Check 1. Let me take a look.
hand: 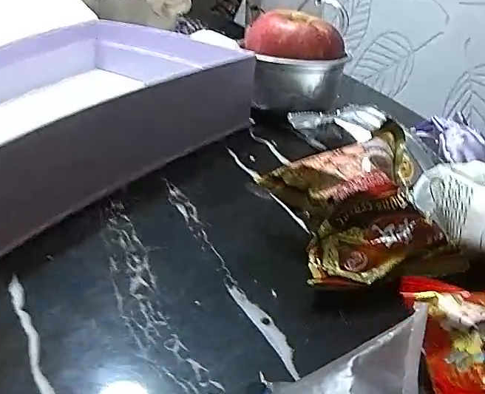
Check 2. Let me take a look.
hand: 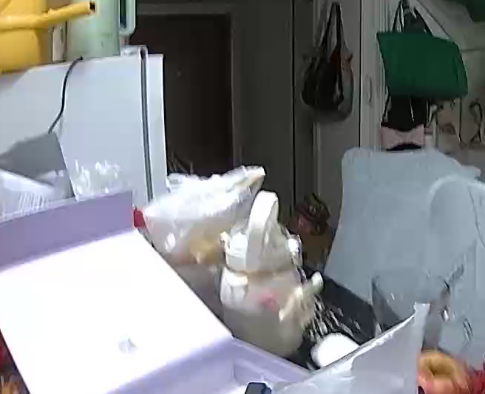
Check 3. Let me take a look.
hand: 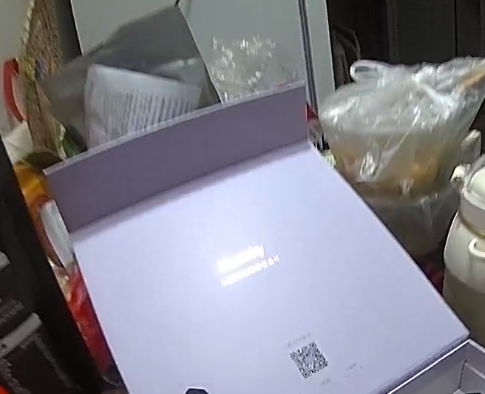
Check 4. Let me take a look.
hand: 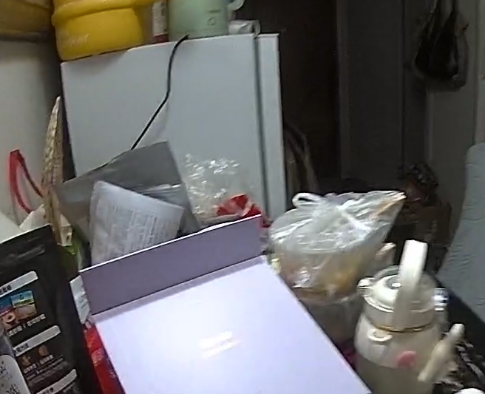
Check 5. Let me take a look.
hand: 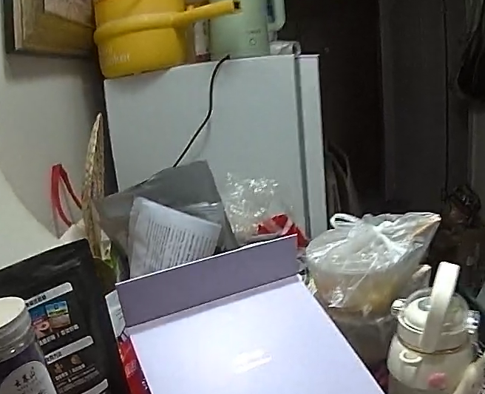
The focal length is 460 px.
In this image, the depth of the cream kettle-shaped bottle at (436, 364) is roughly 41 centimeters.
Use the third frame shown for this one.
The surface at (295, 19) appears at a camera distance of 89 centimeters.
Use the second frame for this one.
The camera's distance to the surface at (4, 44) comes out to 95 centimeters.
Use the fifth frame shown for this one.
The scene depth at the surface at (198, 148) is 108 centimeters.
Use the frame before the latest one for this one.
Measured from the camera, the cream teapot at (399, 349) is 43 centimeters away.
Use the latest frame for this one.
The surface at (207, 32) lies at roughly 114 centimeters from the camera.
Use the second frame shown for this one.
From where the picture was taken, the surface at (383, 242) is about 99 centimeters away.
